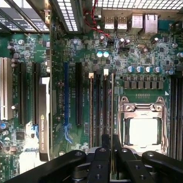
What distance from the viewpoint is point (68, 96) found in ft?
0.732

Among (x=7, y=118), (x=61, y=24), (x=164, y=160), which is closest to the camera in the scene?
(x=164, y=160)

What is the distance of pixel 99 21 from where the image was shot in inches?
8.21

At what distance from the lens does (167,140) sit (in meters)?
0.220

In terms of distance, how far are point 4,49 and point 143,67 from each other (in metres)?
0.207

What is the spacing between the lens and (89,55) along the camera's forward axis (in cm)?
22.3

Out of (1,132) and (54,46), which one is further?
(1,132)

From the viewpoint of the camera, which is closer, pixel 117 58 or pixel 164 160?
pixel 164 160

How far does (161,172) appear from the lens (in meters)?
0.090

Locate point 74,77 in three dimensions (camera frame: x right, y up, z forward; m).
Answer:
(-0.025, 0.021, 0.224)

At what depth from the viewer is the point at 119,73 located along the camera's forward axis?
0.223 meters

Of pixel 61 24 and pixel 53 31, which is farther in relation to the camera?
pixel 61 24

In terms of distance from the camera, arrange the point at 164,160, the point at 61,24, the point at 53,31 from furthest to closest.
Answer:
the point at 61,24, the point at 53,31, the point at 164,160

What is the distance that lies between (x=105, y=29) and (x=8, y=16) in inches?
4.74

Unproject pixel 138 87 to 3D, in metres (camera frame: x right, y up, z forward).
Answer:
(0.070, 0.005, 0.218)

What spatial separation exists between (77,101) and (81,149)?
7.3 centimetres

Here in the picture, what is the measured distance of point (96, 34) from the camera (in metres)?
0.222

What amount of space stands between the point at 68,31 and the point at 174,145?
9.14 inches

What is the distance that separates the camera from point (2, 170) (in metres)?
0.226

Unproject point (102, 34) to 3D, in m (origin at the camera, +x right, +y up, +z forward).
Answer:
(0.017, 0.083, 0.221)

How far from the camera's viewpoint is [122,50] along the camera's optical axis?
0.698 feet

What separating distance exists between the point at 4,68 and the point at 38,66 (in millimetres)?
45

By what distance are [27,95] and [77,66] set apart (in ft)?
0.281
